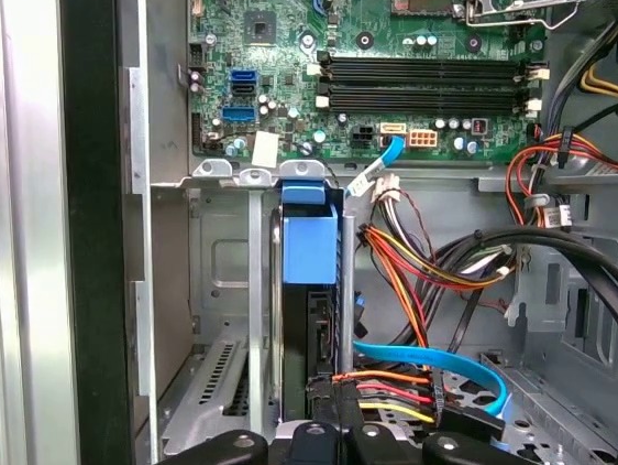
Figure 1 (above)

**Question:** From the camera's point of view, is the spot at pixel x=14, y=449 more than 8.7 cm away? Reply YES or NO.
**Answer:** YES.

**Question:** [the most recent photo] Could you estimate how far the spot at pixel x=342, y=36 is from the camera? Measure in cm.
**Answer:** 30.0

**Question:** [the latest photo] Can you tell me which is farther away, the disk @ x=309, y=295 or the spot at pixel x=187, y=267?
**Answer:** spot at pixel x=187, y=267

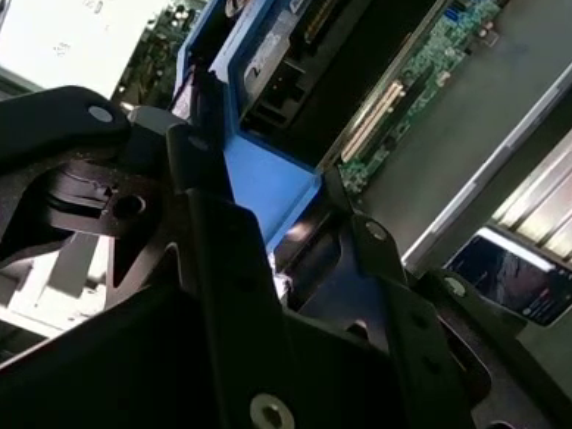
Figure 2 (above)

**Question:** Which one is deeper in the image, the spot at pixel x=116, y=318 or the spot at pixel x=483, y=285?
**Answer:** spot at pixel x=483, y=285

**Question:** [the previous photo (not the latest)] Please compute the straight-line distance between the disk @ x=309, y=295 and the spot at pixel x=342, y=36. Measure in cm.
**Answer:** 20.4

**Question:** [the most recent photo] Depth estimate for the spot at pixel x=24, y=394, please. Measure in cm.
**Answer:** 6.1

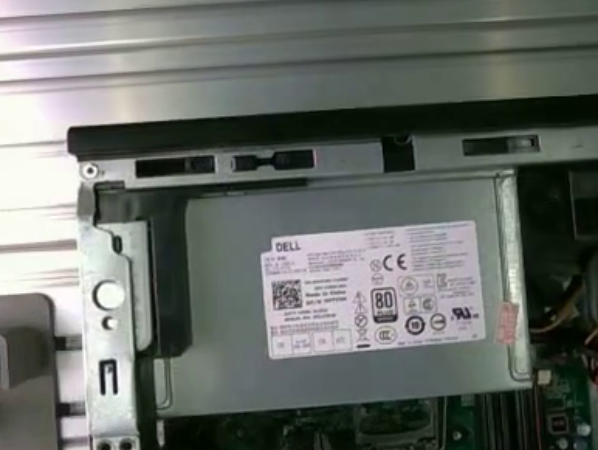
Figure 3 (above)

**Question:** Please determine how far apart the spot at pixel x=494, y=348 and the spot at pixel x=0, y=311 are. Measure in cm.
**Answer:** 28.5

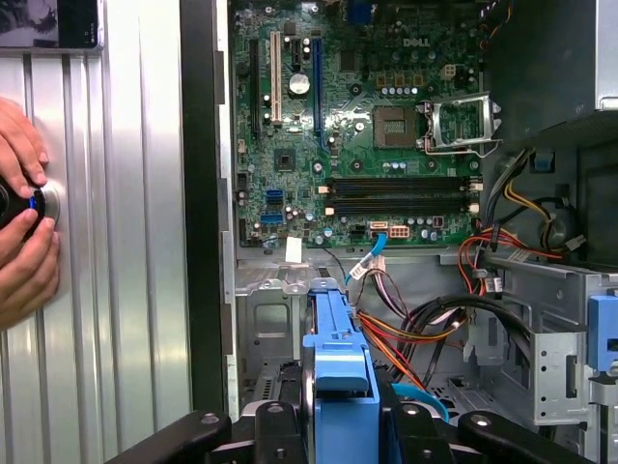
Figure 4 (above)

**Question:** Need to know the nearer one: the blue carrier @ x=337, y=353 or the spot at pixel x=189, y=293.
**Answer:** blue carrier @ x=337, y=353

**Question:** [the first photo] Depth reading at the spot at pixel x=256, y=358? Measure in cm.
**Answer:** 17.8

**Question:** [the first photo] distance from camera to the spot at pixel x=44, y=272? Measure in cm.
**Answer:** 15.2

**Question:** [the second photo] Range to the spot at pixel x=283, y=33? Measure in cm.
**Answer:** 12.9

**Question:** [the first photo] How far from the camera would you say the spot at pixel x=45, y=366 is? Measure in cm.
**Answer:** 15.6

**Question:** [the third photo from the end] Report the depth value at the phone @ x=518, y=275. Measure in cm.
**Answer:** 65.8

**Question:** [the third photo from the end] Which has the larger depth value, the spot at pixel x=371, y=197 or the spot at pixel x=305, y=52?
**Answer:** spot at pixel x=371, y=197

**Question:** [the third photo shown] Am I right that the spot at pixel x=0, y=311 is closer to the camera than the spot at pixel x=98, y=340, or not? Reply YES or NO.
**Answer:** NO.

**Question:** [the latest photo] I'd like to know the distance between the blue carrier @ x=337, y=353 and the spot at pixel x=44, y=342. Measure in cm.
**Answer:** 39.9

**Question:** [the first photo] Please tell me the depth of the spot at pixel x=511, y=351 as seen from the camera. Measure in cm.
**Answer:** 33.9

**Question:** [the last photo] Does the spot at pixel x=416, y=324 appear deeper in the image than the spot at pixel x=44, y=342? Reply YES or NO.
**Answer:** NO.

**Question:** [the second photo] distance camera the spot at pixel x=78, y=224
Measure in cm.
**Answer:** 10.3

